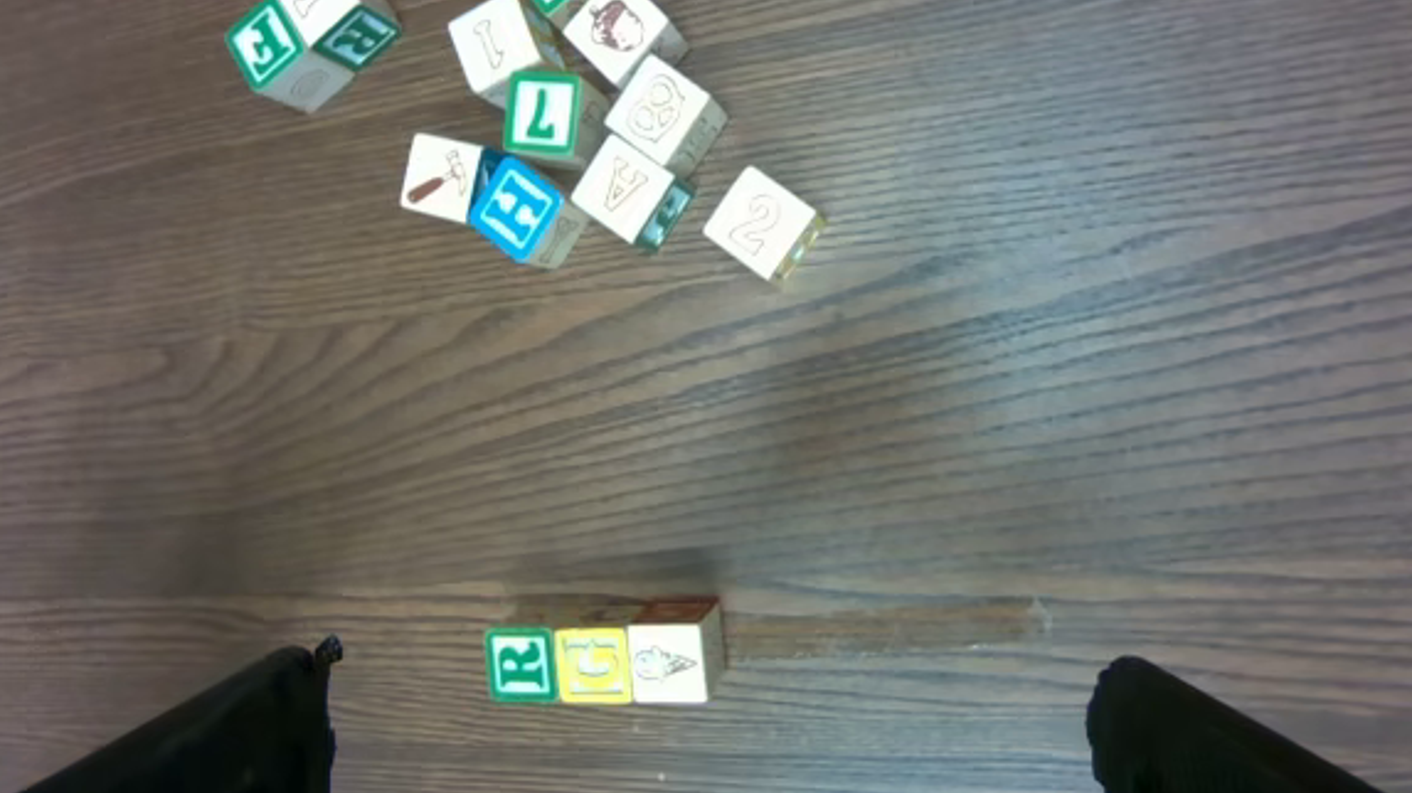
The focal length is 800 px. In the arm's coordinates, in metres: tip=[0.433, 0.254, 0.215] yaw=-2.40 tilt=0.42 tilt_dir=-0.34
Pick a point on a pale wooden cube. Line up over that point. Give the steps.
Pale wooden cube: pixel (767, 225)
Where the gripper would land: (851, 459)
Gap right in the image ≈ -0.029 m
Gap up in the image ≈ 0.086 m
Image right, in the arm's axes = (cos(yaw), sin(yaw)) = (cos(-2.40), sin(-2.40)) = (-0.737, -0.675)
Image up, in the arm's axes = (-sin(yaw), cos(yaw)) = (0.675, -0.737)
Move = gap right × image right + gap up × image up = -0.029 × (-0.737, -0.675) + 0.086 × (0.675, -0.737) = (0.079, -0.044) m
Goal = tip + move = (0.433, 0.254) + (0.079, -0.044) = (0.512, 0.210) m
Distance to move = √(0.079² + (-0.044)²) = 0.090 m
Lined up already (within 0.02 m)? 0.090 ≥ 0.02, so no
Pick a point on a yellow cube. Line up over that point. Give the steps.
Yellow cube: pixel (592, 648)
Where the gripper would land: (851, 459)
Gap right in the image ≈ -0.096 m
Gap up in the image ≈ -0.074 m
Image right, in the arm's axes = (cos(yaw), sin(yaw)) = (cos(-2.40), sin(-2.40)) = (-0.737, -0.675)
Image up, in the arm's axes = (-sin(yaw), cos(yaw)) = (0.675, -0.737)
Move = gap right × image right + gap up × image up = -0.096 × (-0.737, -0.675) + (-0.074) × (0.675, -0.737) = (0.021, 0.119) m
Goal = tip + move = (0.433, 0.254) + (0.021, 0.119) = (0.454, 0.373) m
Distance to move = √(0.021² + 0.119²) = 0.121 m
Lined up already (within 0.02 m)? 0.121 ≥ 0.02, so no
